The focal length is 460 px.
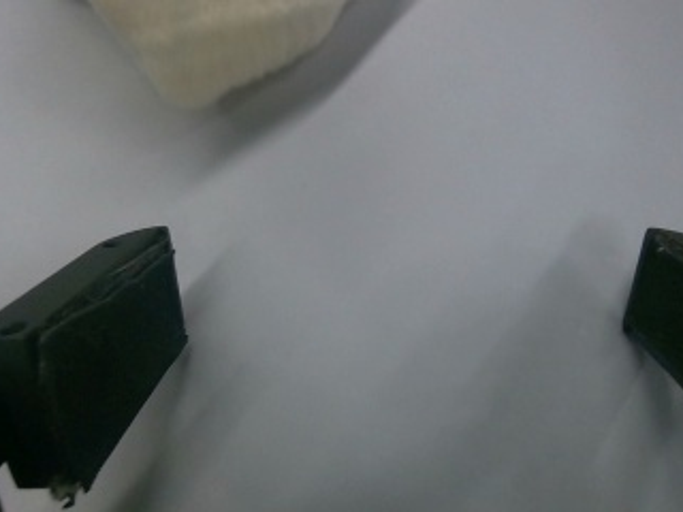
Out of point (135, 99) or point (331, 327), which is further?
point (135, 99)

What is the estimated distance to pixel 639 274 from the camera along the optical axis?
0.265 feet

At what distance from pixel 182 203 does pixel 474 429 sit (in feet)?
0.277

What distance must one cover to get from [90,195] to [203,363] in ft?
0.174

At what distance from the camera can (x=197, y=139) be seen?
0.402 ft

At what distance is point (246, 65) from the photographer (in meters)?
0.113

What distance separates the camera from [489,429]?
3.59 inches

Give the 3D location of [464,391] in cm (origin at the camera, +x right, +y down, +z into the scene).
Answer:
(2.6, 2.8, 9.4)

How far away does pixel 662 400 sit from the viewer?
8.2 centimetres

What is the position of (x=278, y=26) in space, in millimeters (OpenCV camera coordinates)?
(-14, -53, 109)

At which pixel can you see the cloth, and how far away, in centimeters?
[218,41], 10.5 centimeters

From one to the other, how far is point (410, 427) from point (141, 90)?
0.112m

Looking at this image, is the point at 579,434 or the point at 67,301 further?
the point at 579,434

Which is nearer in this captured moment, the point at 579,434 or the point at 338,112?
the point at 579,434

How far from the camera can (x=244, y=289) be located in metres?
0.106

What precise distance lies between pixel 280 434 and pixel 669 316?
0.245ft

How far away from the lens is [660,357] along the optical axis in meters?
0.077

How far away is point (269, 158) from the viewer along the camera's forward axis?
119 mm
